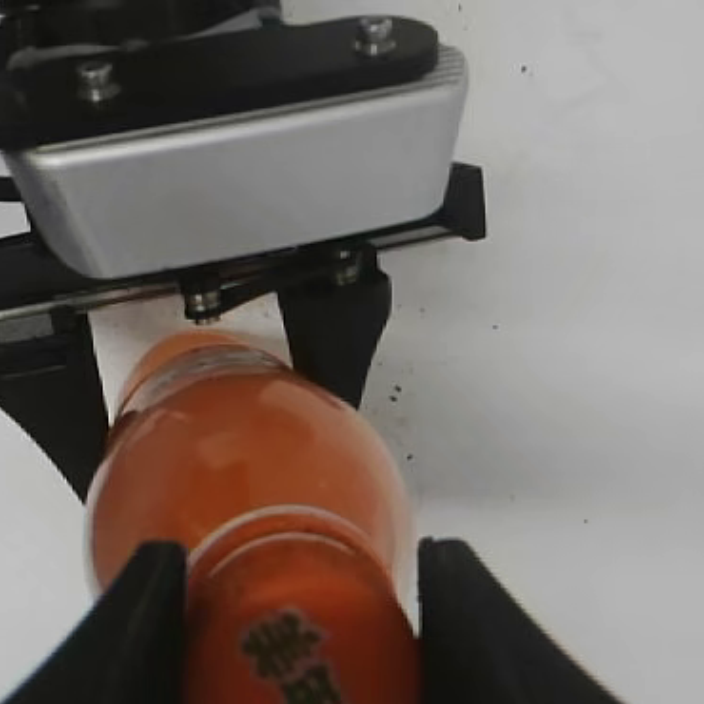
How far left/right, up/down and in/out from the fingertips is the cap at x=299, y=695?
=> 1 mm left; 2 mm down; 13 mm back
